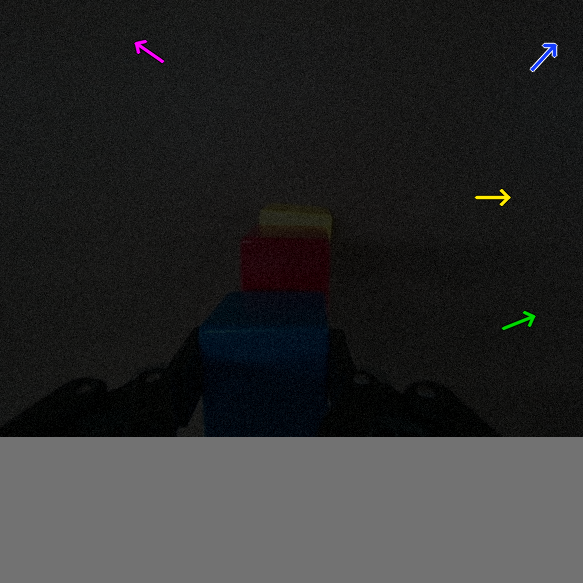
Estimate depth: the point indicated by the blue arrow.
26.0 cm

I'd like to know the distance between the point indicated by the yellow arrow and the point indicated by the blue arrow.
11.5 cm

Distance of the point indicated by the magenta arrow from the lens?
27.7 cm

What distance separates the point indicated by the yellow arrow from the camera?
27.8 cm

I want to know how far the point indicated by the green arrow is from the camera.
29.1 cm

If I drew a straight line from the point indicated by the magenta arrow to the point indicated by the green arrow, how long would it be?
39.3 cm

